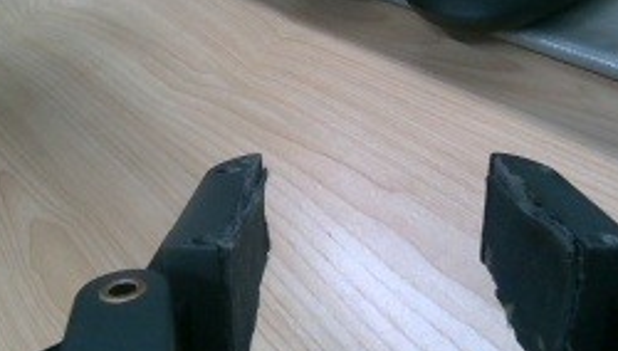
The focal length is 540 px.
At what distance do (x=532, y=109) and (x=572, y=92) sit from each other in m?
0.02

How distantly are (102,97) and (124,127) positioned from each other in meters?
0.04

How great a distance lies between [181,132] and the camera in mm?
308

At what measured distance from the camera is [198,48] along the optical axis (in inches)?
14.10

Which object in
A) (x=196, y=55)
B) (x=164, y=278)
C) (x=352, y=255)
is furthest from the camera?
(x=196, y=55)

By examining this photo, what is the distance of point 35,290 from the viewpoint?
0.26 metres

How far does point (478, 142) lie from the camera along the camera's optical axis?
0.24m

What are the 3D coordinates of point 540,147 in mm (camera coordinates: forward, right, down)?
(231, 102, -12)

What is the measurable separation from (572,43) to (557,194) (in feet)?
0.67

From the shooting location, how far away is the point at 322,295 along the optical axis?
0.22 metres

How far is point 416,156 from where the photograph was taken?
248 millimetres

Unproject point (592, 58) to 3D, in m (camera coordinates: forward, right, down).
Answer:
(0.247, 0.134, -0.056)

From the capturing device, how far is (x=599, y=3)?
272 mm

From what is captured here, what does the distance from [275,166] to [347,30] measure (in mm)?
107

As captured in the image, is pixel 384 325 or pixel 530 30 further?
pixel 530 30

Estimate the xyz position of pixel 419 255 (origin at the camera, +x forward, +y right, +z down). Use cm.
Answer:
(21.6, 4.5, 3.2)

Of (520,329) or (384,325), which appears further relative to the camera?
(384,325)

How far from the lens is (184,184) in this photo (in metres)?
0.28

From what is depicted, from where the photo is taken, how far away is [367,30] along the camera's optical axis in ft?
1.05

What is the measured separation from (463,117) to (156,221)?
6.23 inches

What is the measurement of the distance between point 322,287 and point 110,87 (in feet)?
0.72

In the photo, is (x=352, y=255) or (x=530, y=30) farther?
(x=530, y=30)

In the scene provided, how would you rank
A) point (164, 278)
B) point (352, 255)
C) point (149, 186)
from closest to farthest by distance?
point (164, 278)
point (352, 255)
point (149, 186)
